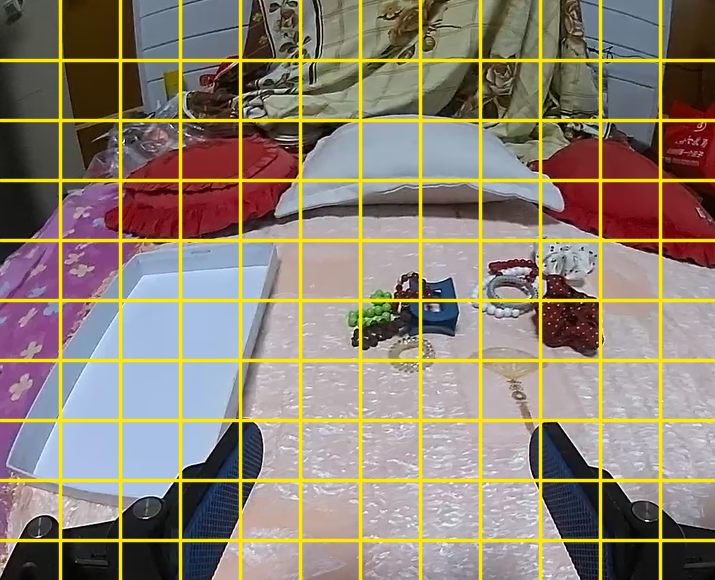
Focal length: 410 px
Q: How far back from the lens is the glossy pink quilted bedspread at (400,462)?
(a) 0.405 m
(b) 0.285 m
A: b
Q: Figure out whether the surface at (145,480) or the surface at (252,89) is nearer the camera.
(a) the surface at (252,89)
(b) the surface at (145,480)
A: b
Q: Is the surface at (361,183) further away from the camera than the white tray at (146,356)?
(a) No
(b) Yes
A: b
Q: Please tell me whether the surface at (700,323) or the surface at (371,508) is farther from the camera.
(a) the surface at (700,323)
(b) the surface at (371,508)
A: a
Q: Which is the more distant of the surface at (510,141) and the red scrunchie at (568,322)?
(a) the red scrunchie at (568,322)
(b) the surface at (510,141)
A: b
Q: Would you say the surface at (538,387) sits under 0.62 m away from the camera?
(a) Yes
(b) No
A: a
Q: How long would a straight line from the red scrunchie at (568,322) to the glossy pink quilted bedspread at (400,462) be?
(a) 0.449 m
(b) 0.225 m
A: b
